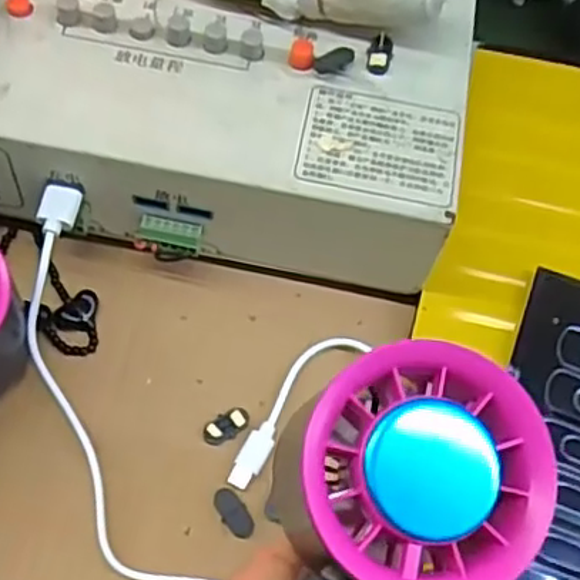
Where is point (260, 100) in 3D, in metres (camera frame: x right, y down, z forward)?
(-0.012, -0.076, 0.330)

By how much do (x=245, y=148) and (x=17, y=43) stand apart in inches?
3.87

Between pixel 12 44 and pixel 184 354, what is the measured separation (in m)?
0.139

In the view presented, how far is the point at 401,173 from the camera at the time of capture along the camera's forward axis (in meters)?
0.335

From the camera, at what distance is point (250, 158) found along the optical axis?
329mm

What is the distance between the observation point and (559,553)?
0.298 metres

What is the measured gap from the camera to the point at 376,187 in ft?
1.096

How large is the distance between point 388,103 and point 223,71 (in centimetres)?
6.7

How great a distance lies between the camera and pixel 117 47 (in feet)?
1.067

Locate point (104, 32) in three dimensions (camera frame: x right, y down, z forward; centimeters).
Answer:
(-7.4, -10.3, 32.7)

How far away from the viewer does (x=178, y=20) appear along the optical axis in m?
0.333

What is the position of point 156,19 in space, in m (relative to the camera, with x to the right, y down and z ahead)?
(-0.054, -0.109, 0.333)

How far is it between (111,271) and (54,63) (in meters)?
0.086

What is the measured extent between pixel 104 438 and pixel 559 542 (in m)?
0.171

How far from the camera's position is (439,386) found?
0.630ft

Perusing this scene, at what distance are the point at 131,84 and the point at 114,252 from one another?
6.8 cm

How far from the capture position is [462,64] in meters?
0.336

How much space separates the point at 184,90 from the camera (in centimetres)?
32.5
